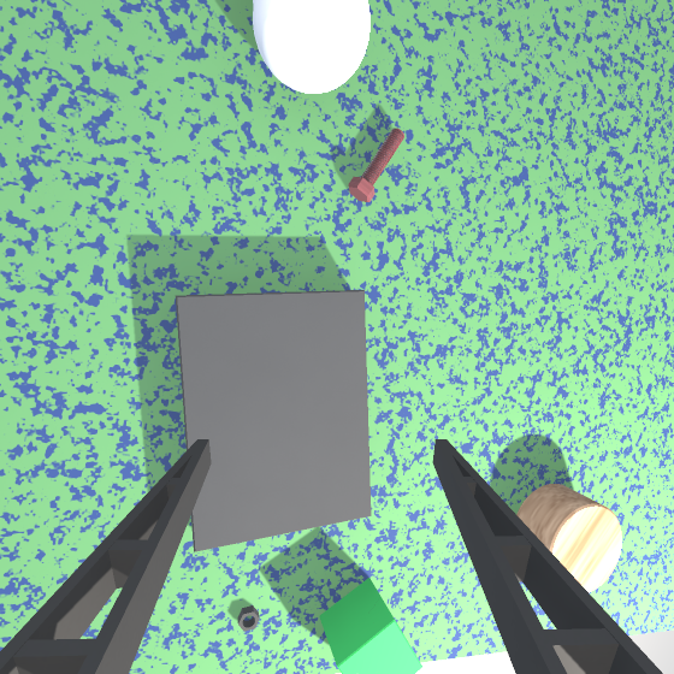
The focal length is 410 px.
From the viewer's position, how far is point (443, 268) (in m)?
0.239

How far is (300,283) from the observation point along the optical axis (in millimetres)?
214

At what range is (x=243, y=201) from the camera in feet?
0.665

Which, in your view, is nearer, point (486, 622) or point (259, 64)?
point (259, 64)

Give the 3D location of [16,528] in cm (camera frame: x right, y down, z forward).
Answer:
(-14.4, 8.6, 18.4)

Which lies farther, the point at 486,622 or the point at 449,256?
the point at 486,622

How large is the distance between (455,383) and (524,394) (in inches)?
2.04

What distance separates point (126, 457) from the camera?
19.6 cm

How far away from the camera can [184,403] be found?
0.183m

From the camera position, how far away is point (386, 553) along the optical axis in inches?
9.52

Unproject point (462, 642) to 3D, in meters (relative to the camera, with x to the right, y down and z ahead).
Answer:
(0.081, 0.196, 0.263)

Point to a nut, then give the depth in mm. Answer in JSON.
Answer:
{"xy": [249, 622], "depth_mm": 218}

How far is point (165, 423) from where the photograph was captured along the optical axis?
0.656 ft

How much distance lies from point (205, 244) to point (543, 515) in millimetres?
250

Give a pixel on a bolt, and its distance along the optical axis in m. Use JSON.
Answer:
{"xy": [376, 167], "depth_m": 0.211}

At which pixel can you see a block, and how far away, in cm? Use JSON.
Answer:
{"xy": [367, 636], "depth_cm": 20.6}

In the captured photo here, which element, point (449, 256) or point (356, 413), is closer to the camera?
point (356, 413)

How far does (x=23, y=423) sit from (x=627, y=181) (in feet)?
1.229

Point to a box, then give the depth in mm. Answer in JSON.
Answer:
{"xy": [276, 411], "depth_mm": 195}

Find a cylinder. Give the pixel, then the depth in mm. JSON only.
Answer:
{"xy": [574, 532], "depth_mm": 242}

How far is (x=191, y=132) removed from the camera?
0.194 metres

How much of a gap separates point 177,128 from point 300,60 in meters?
0.065
